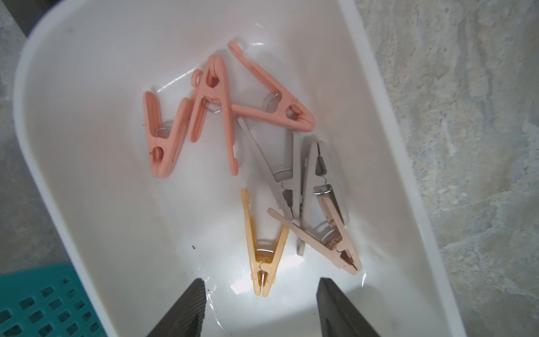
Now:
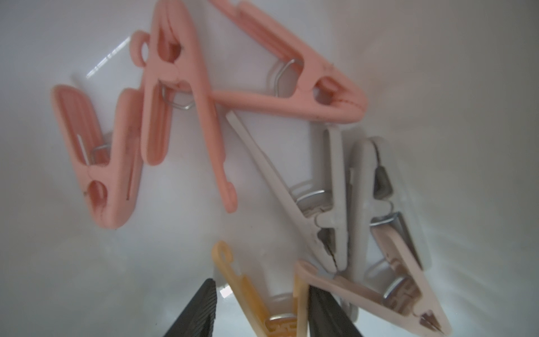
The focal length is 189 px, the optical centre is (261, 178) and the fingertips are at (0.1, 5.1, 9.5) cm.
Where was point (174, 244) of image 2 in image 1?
[196, 195]
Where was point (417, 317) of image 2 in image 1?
[338, 252]
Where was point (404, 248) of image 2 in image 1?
[334, 209]
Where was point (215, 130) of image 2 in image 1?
[231, 127]
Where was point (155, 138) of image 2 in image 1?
[195, 126]
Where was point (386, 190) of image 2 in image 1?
[324, 172]
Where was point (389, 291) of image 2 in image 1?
[324, 237]
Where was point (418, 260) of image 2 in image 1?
[342, 218]
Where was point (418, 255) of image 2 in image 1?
[341, 214]
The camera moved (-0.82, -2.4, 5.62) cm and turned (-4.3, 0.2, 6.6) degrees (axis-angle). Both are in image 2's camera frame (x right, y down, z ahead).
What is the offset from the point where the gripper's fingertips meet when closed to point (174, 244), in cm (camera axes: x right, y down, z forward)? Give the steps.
Same point in image 1: (196, 195)
Lens distortion: small
Corrected for the turn = (196, 195) rotated by (4.3, -0.2, -6.6) degrees = (197, 188)
Parallax in y = 188 - 244 = -56 px
Pixels from centre = 188 - 178 = 10 px
Depth = (focal length · move down - pixels from centre · move ahead) / parallax = (189 · (-2.4) - 10 · 5.62) / (-56) = (-453.6 - 56.2) / (-56) = -509.8 / (-56) = 9.1 cm
Right of the camera ≈ -4.2 cm
Down from the camera ≈ 3.0 cm
From the fingertips = (right, down, depth) - fingertips = (-4.2, 3.0, 9.1) - (0.1, 5.1, 9.5) = (-4.3, -2.1, -0.4) cm
Would the fingertips close on that exact spot? no
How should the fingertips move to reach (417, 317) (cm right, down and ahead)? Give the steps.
Same point in image 1: (338, 252)
Lens distortion: small
Corrected for the turn = (338, 252) rotated by (4.3, -0.2, -6.6) degrees = (342, 227)
Parallax in y = 227 - 317 = -90 px
Pixels from centre = 227 - 178 = 49 px
Depth = (focal length · move down - pixels from centre · move ahead) / parallax = (189 · (-2.4) - 49 · 5.62) / (-90) = (-453.6 - 275.38) / (-90) = -728.98 / (-90) = 8.1 cm
Right of the camera ≈ 6.7 cm
Down from the camera ≈ 5.6 cm
From the fingertips = (right, down, depth) - fingertips = (6.7, 5.6, 8.1) - (0.1, 5.1, 9.5) = (6.6, 0.5, -1.4) cm
Would the fingertips close on that exact spot? no
